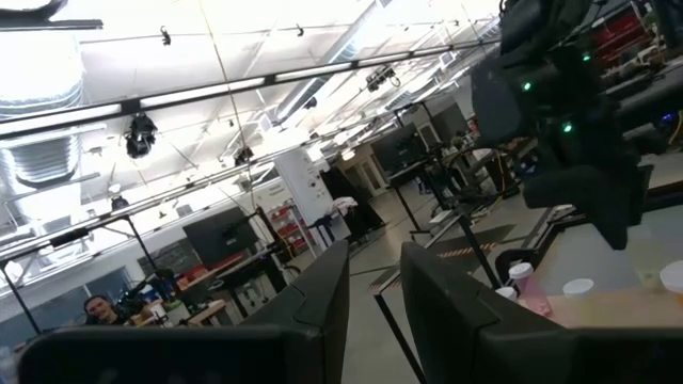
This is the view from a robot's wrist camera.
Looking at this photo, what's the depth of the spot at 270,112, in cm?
Approximately 463.0cm.
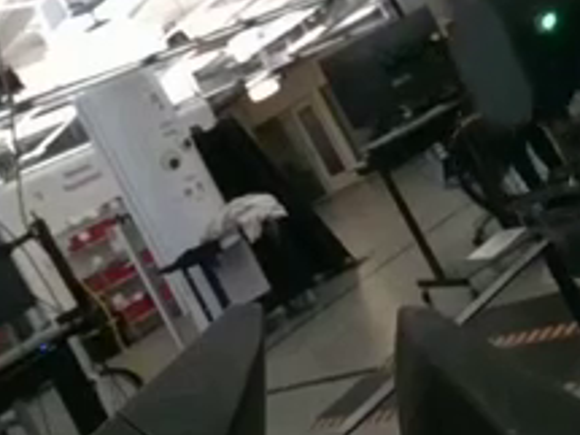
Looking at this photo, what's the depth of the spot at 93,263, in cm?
Approximately 469.1cm.
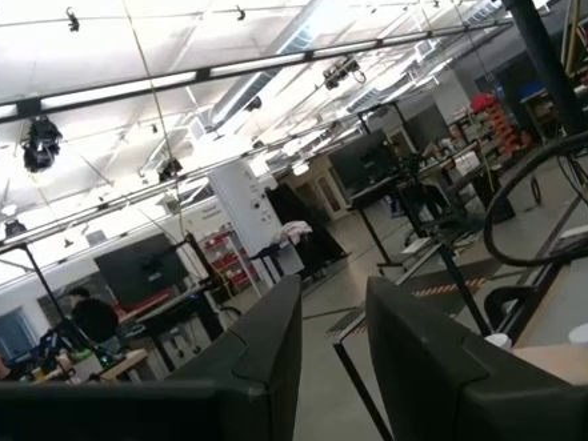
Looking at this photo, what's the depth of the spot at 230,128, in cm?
Approximately 470.5cm.
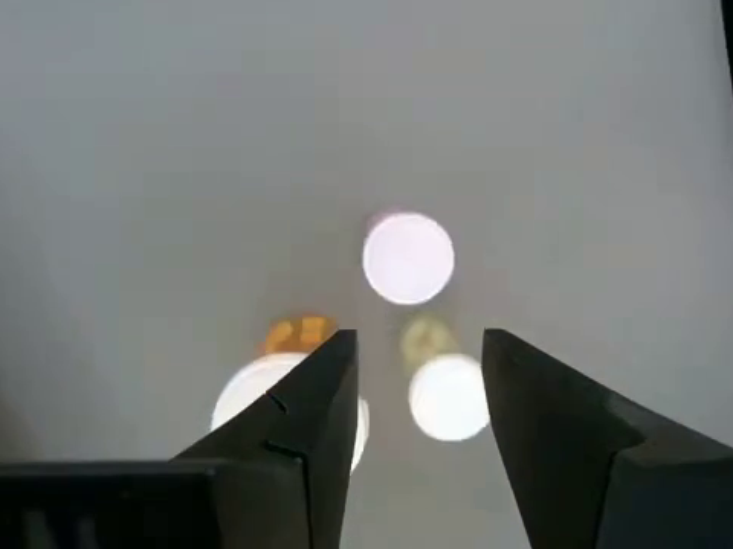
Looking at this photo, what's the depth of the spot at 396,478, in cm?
Approximately 22.4cm.
